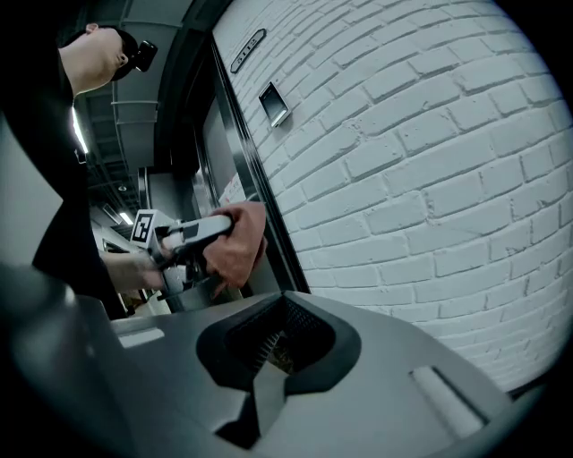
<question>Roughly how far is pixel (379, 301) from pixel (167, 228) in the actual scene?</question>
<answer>474 mm or so.</answer>
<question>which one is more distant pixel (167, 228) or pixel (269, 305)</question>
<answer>I'd go with pixel (167, 228).</answer>
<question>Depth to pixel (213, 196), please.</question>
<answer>Approximately 1177 mm.</answer>
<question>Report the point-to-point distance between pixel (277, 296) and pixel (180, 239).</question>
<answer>They're about 179 mm apart.</answer>
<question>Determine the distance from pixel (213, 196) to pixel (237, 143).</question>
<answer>Around 902 mm, point to point.</answer>
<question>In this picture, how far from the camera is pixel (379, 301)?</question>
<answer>It's about 278 mm away.</answer>
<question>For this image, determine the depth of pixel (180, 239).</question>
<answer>Its depth is about 177 mm.</answer>
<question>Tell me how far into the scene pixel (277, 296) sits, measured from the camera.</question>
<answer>Close to 99 mm.</answer>
